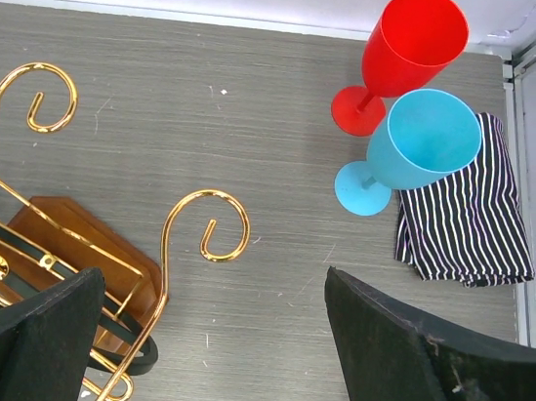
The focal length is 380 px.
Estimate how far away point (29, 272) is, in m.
0.455
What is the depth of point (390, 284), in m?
0.475
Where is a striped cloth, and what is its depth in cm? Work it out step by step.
Location: (461, 229)
Endpoints: (398, 218), (518, 194)
Span in pixels = √((518 − 398)² + (218 − 194)²) = 122 px
Actual span ≈ 15.9 cm
Depth = focal length × actual span ÷ span in pixels = 380 × 15.9 ÷ 122 = 49.5 cm
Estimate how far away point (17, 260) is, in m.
0.457
